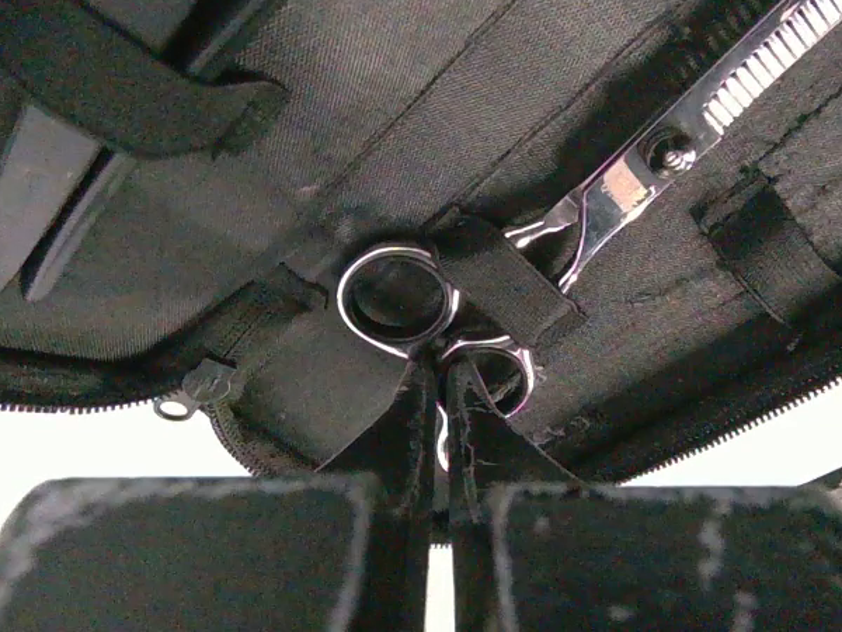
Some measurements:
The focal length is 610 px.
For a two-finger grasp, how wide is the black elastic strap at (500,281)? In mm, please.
roughly 15 mm
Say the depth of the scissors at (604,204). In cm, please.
roughly 12.5 cm
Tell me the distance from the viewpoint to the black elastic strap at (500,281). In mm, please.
roughly 129 mm
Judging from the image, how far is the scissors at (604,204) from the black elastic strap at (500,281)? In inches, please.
roughly 1.1 in
